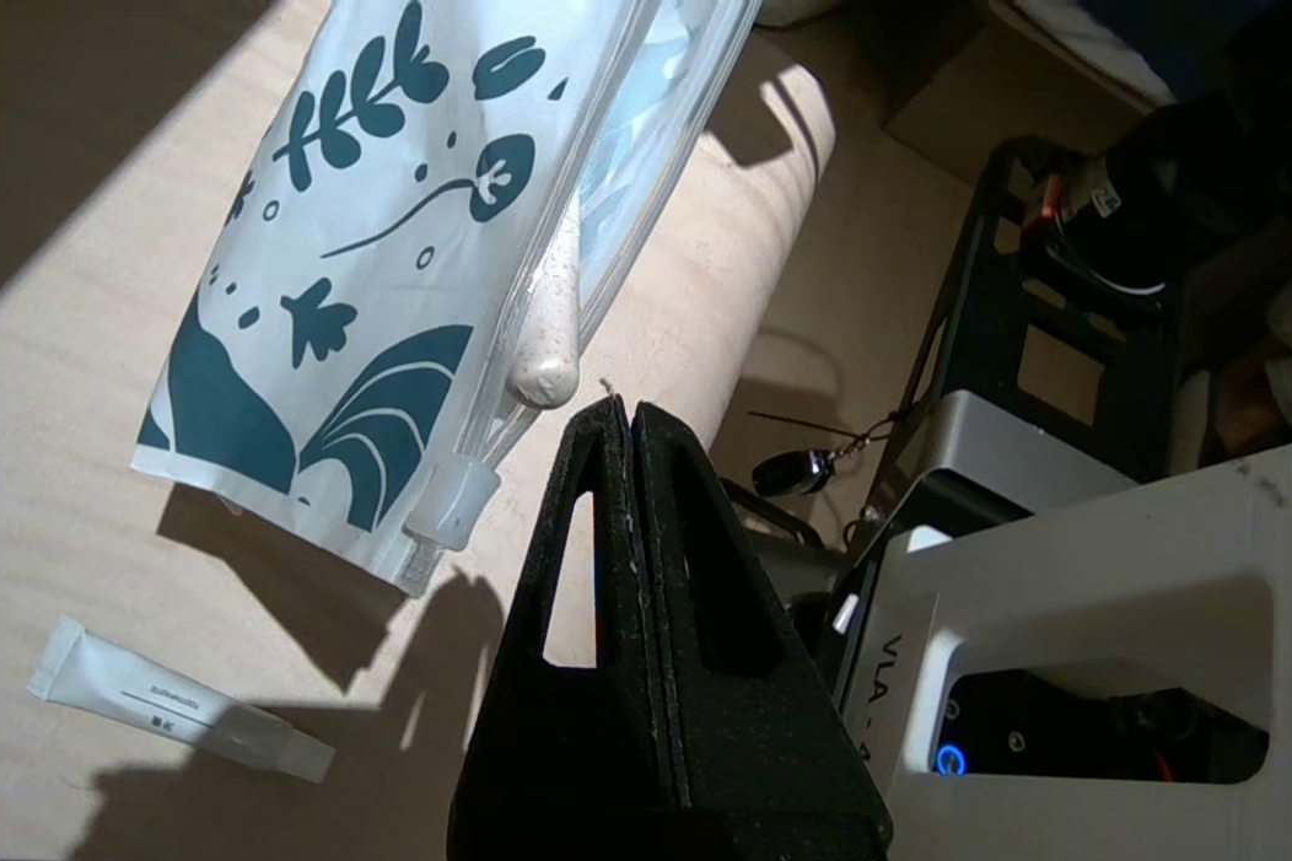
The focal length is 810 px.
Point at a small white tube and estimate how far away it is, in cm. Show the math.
Position in the image: (176, 719)
Opposite edges: (43, 653), (318, 783)
Size in the image = √((318 - 43)² + (783 - 653)²) = 304 px
Physical size ≈ 7.2 cm
Depth = focal length · physical size / size in the image = 810 · 7.2 / 304 = 19.2 cm
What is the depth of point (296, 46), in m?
0.268
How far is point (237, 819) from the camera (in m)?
0.194
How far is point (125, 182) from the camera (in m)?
0.235
